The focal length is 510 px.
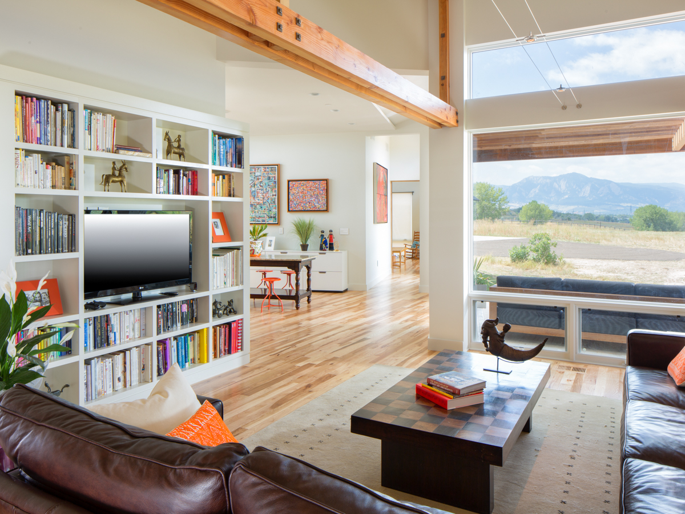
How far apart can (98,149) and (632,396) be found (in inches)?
141

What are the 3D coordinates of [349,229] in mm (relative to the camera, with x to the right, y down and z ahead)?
(131, -501, 9336)

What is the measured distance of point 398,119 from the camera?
28.0ft

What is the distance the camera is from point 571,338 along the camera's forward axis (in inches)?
188

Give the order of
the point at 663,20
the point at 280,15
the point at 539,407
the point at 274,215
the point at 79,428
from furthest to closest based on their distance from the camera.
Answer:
the point at 274,215, the point at 663,20, the point at 539,407, the point at 280,15, the point at 79,428

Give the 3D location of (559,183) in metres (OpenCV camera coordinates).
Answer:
(2.10, -0.71, 4.88)

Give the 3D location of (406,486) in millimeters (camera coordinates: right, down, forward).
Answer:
(313, 1127, 2487)

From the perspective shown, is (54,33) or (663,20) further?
(663,20)

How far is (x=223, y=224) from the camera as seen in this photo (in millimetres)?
4620

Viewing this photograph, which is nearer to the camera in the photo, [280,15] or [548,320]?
[280,15]

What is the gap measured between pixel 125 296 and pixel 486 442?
297cm

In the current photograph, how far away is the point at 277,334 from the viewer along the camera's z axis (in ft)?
19.4

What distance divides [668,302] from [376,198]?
6.16m

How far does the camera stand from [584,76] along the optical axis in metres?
4.57

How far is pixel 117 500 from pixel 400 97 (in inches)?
130

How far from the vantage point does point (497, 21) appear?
479 cm

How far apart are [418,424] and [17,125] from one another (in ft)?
9.05

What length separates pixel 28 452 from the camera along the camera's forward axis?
118 centimetres

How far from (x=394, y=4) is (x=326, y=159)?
454cm

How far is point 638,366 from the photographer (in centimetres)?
322

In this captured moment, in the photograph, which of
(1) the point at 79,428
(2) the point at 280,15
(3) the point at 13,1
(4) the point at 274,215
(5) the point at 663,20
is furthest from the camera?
(4) the point at 274,215

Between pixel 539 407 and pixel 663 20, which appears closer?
pixel 539 407

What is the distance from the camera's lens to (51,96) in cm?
305
